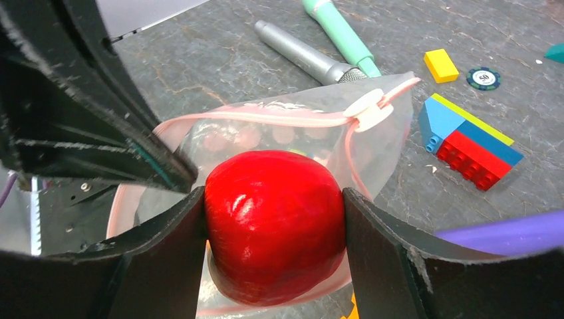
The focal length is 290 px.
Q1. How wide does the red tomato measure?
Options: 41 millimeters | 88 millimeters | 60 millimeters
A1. 60 millimeters

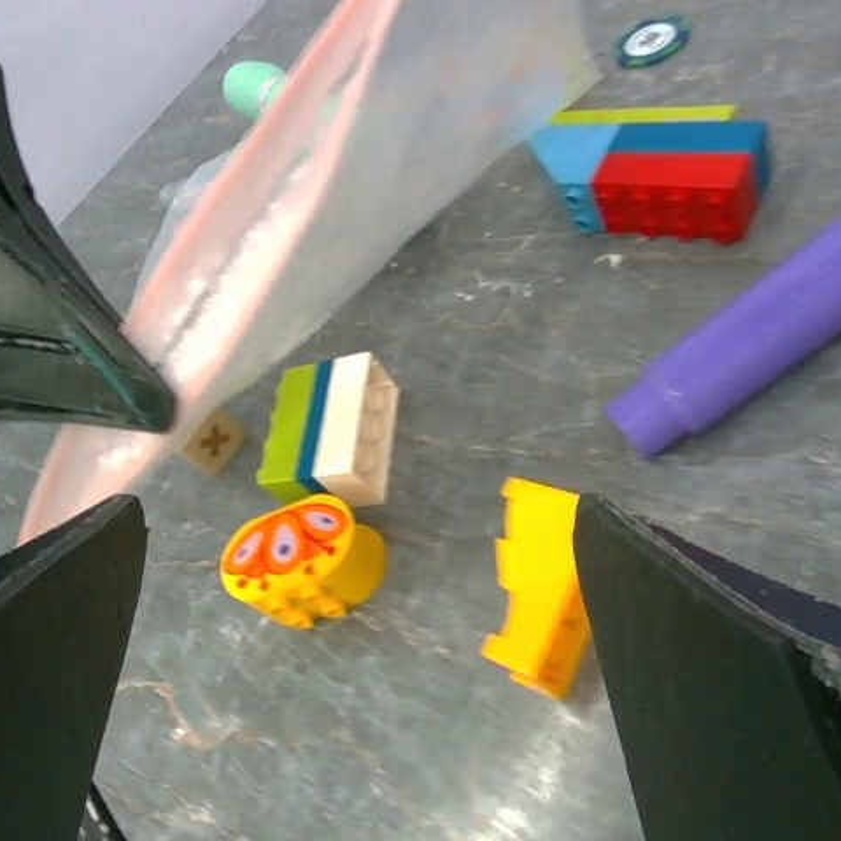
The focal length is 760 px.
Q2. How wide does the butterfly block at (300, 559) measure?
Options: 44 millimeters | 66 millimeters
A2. 66 millimeters

